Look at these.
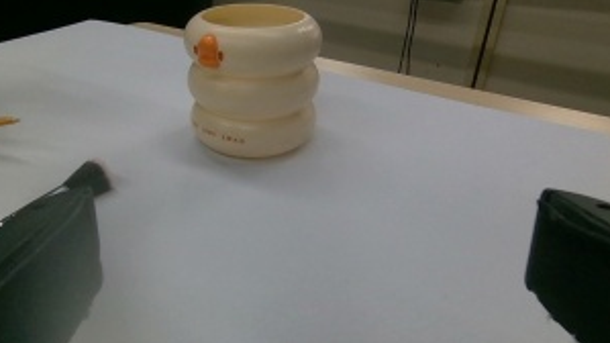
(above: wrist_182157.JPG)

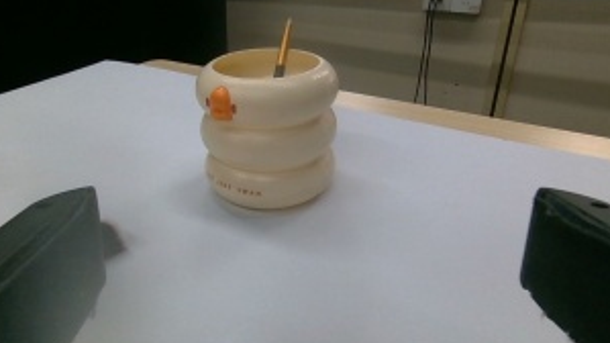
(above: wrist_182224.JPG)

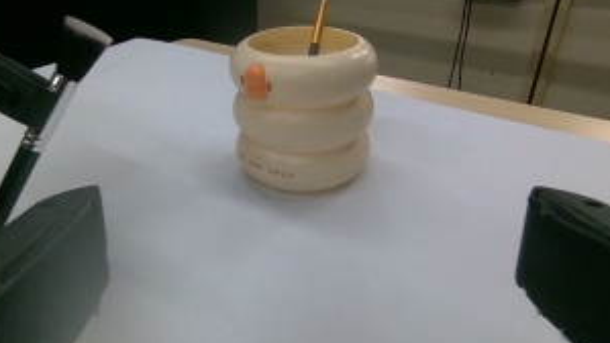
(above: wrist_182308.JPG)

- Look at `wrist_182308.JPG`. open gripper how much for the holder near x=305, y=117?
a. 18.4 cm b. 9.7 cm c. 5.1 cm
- b.
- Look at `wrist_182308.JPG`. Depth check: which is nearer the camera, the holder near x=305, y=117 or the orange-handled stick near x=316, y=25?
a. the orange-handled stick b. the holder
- b.
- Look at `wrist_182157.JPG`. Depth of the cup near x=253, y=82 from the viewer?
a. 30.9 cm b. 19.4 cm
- a.
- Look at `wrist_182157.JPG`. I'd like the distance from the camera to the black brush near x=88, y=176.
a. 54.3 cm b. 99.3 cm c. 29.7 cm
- c.
